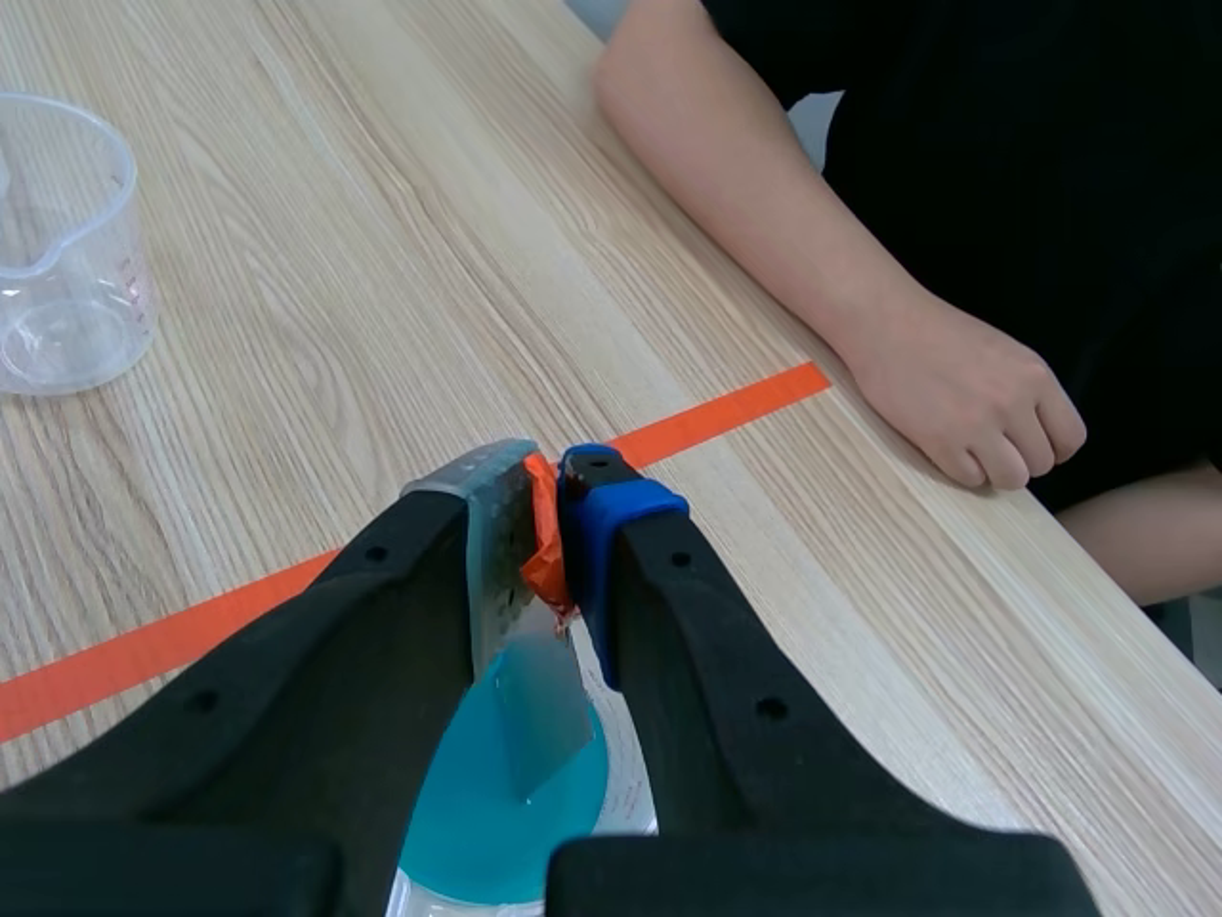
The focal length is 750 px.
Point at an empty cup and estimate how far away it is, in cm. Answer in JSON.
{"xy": [56, 249], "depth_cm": 24.2}
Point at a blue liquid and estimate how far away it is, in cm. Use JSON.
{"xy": [480, 820], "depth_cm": 23.0}
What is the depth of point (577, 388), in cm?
37.8
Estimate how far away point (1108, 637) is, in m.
0.37
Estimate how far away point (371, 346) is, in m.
0.36
